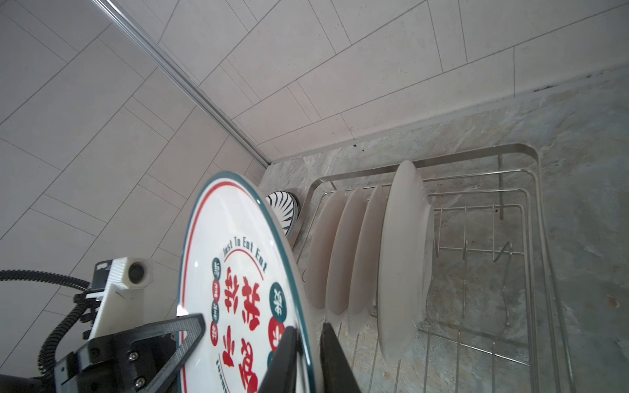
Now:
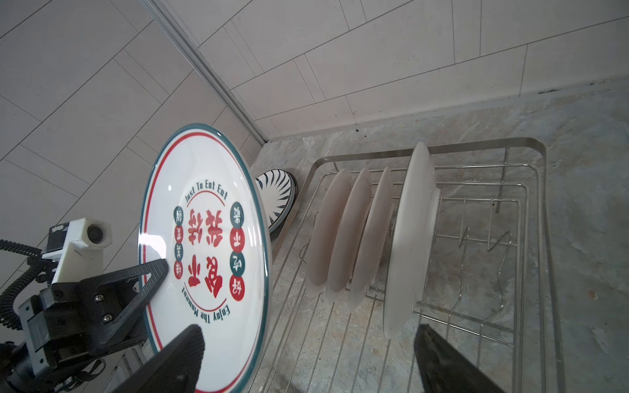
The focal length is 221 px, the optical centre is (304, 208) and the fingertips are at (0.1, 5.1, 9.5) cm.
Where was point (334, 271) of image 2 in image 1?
[334, 294]
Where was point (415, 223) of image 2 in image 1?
[402, 246]
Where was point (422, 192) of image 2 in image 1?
[408, 213]
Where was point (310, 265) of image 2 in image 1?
[310, 286]
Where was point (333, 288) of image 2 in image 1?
[334, 311]
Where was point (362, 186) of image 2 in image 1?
[355, 205]
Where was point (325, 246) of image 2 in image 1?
[321, 270]
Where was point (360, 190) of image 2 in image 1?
[353, 209]
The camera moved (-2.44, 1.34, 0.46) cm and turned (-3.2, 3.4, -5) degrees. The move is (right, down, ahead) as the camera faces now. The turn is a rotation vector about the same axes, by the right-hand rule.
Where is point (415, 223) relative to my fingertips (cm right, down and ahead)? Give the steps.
Same point in image 1: (402, 246)
Lens distortion: small
Without the rotation = (402, 246) rotated by (3.2, -3.4, 5) degrees = (383, 240)
Shift in x = 383 - 415 = -32 px
Pixels from centre = 383 - 304 = 79 px
Depth = (focal length · move right - pixels from centre · move ahead) / shift = (221 · (-2.44) - 79 · 0.46) / (-32) = (-539.24 - 36.34) / (-32) = -575.58 / (-32) = 18.0 cm
Right of the camera = (x - centre x) · depth / focal length = (415 - 304) · 18.0 / 221 = 9.0 cm
Down from the camera = (y - centre y) · depth / focal length = (223 - 208) · 18.0 / 221 = 1.2 cm
Offset = (right, down, depth) - fingertips = (9.0, 1.2, 18.0) - (0.1, 5.1, 9.5) = (8.9, -3.9, 8.5) cm
Is that point where the fingertips would close? no
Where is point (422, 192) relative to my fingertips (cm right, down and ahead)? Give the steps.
Same point in image 1: (408, 213)
Lens distortion: small
Without the rotation = (408, 213) rotated by (3.2, -3.4, 5) degrees = (392, 209)
Shift in x = 392 - 422 = -30 px
Pixels from centre = 392 - 304 = 88 px
Depth = (focal length · move right - pixels from centre · move ahead) / shift = (221 · (-2.44) - 88 · 0.46) / (-30) = (-539.24 - 40.48) / (-30) = -579.72 / (-30) = 19.3 cm
Right of the camera = (x - centre x) · depth / focal length = (422 - 304) · 19.3 / 221 = 10.3 cm
Down from the camera = (y - centre y) · depth / focal length = (192 - 208) · 19.3 / 221 = -1.4 cm
Offset = (right, down, depth) - fingertips = (10.3, -1.4, 19.3) - (0.1, 5.1, 9.5) = (10.2, -6.5, 9.8) cm
Is that point where the fingertips would close? no
